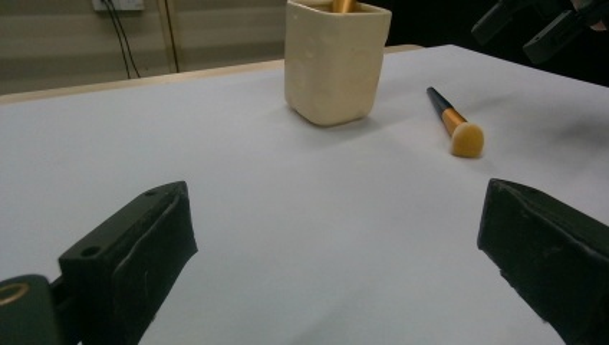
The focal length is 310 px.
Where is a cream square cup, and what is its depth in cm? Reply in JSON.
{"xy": [335, 40], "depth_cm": 26.8}
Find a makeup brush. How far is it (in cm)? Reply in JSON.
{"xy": [466, 132], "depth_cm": 28.9}
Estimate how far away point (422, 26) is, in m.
1.25
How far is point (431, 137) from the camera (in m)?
0.33
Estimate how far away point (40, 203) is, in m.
0.21
